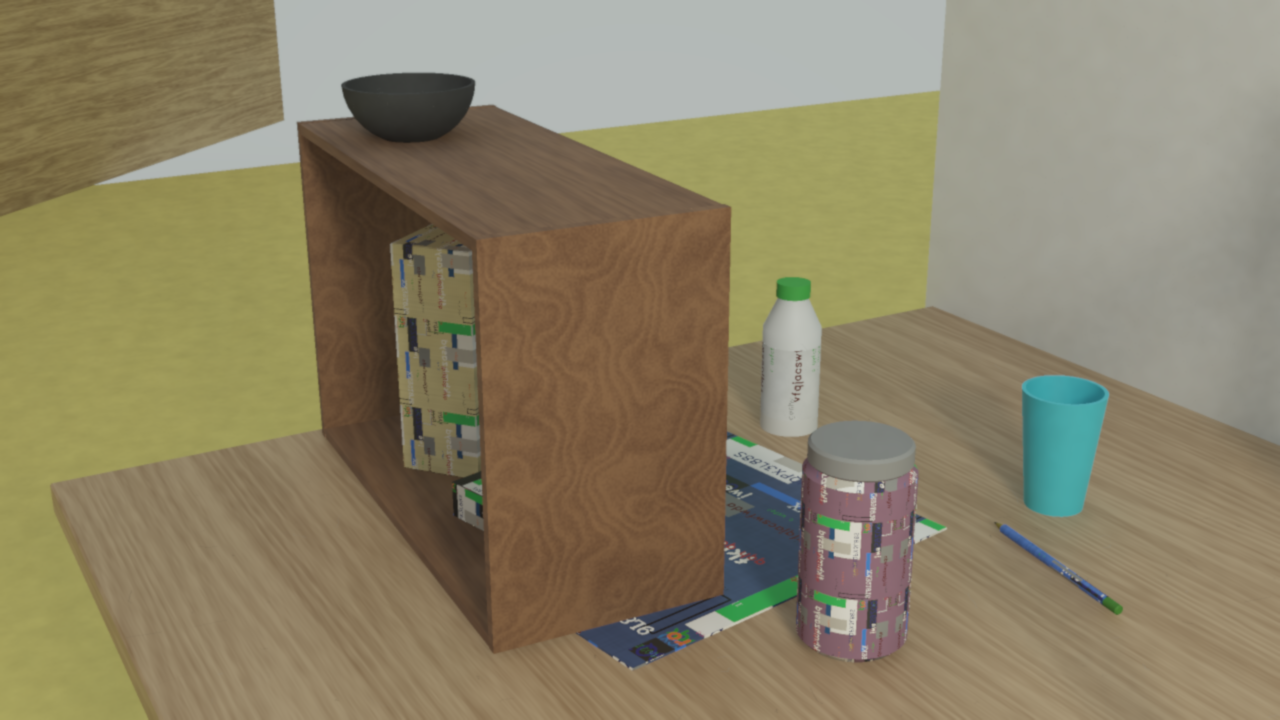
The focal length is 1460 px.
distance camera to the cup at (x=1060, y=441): 43.8 in.
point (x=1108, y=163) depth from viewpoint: 54.4 in.
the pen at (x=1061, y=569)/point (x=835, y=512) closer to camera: Point (x=835, y=512).
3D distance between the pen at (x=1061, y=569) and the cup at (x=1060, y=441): 4.4 in.
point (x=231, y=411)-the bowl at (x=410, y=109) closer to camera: The bowl at (x=410, y=109).
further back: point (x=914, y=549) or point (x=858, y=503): Point (x=914, y=549).
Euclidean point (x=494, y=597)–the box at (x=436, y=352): 11.0 in.
